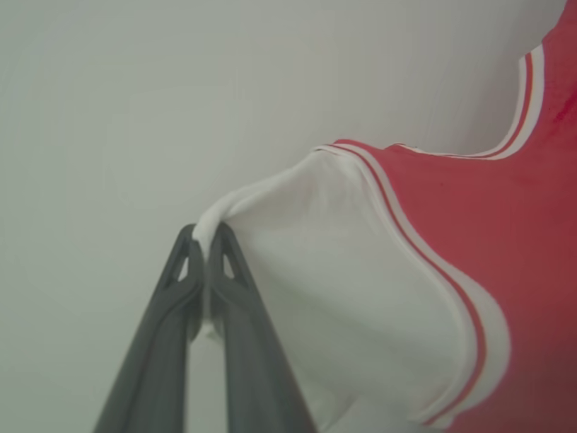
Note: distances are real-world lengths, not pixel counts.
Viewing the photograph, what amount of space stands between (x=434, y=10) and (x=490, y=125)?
0.109 metres

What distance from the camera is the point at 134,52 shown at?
0.231m

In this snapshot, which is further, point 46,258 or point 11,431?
point 11,431

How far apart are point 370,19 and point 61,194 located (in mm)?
277

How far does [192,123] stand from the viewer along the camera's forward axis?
0.851 feet

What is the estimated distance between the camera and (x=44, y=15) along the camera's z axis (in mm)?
205

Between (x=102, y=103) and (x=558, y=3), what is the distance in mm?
372

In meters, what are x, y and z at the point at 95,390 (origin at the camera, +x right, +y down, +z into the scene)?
(-0.195, 0.178, 0.319)

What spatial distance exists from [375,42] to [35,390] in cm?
44.4

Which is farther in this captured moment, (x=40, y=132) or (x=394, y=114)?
(x=394, y=114)

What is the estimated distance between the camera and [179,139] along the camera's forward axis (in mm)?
261

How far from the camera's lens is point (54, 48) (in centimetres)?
21.5

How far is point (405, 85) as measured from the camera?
0.292m

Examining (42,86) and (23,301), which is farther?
(23,301)

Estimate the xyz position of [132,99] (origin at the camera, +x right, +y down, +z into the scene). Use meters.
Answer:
(-0.117, -0.089, 0.242)

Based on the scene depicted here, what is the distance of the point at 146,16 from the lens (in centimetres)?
22.5

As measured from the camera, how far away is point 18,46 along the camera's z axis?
0.207 meters
